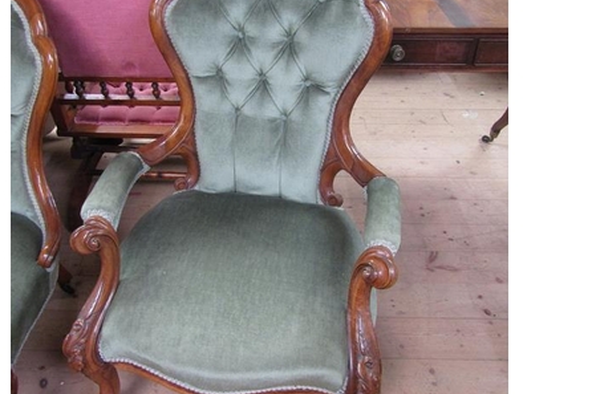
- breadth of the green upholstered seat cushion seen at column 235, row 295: 47.2cm.
